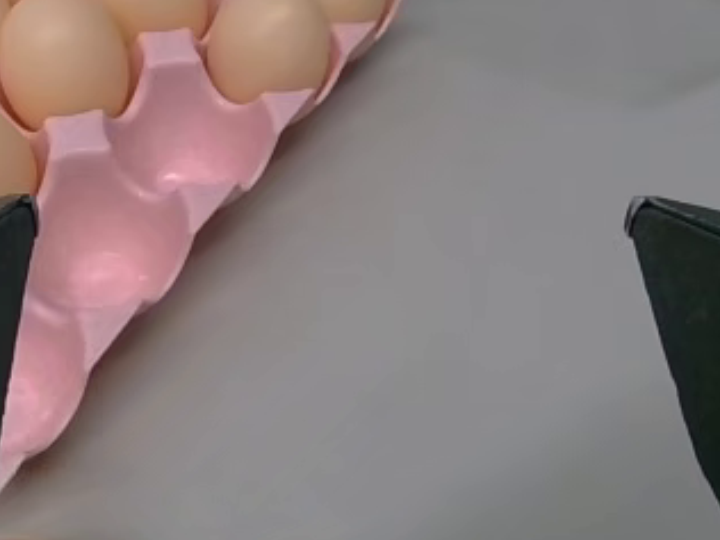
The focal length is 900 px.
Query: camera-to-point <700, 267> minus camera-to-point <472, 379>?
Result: Approx. -15.1 cm.
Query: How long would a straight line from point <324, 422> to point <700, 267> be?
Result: Approx. 15.1 cm.
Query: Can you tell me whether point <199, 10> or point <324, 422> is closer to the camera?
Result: Point <324, 422>.
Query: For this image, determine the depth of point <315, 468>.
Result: Approx. 22.7 cm.
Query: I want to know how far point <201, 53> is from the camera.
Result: Approx. 26.8 cm.
